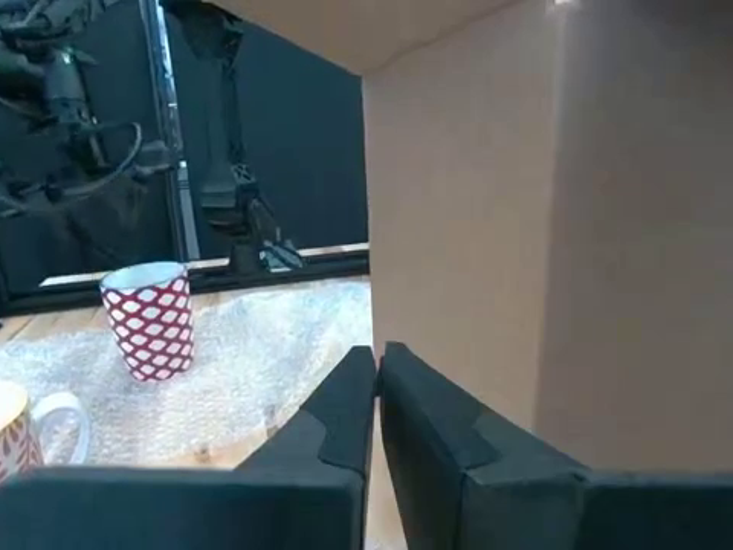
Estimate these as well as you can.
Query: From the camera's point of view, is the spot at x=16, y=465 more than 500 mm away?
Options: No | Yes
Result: No
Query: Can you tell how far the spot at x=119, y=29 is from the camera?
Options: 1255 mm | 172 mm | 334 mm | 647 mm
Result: 1255 mm
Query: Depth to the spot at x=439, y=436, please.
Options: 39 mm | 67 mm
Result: 67 mm
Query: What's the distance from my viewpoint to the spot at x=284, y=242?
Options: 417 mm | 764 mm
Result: 764 mm
